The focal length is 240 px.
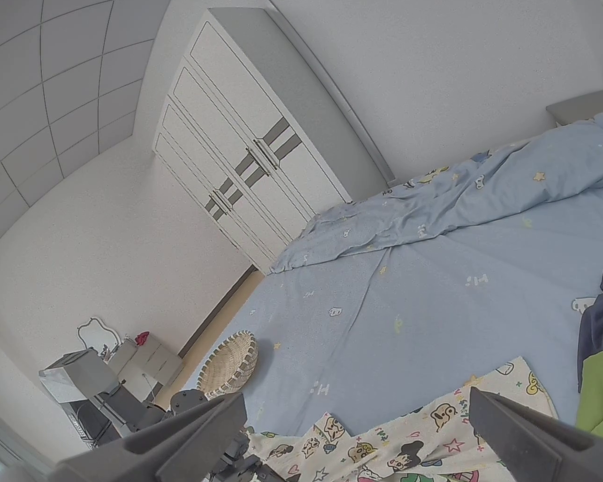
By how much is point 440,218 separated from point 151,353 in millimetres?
3327

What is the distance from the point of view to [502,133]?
1113mm

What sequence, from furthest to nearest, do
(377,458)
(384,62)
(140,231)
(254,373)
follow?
(140,231), (384,62), (254,373), (377,458)

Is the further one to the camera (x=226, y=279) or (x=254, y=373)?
(x=226, y=279)

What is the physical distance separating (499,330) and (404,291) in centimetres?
27.0

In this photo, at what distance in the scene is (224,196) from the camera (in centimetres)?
218.6

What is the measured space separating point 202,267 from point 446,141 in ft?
11.132

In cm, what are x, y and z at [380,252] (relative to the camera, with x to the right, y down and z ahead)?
(27.3, 3.5, 81.3)

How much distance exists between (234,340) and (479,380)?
823mm

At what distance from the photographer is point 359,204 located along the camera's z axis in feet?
4.271

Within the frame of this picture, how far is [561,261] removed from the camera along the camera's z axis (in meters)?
0.296

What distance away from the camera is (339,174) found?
1.474 meters

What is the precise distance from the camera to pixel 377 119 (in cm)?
157.1

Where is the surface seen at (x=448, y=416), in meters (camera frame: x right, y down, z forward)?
(0.208, 0.255, 0.255)

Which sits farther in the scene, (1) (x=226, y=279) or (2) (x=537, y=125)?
(1) (x=226, y=279)

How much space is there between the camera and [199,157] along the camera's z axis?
2028mm

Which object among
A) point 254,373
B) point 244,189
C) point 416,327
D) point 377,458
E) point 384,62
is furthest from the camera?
point 244,189

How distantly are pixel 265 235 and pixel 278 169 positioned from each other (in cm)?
76.6

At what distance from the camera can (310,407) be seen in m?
0.456

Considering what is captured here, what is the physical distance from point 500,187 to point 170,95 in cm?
221.6

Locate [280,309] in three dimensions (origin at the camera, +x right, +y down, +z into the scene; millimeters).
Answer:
(-93, 280, 987)

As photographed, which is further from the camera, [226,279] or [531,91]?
[226,279]

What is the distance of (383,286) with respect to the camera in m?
0.644
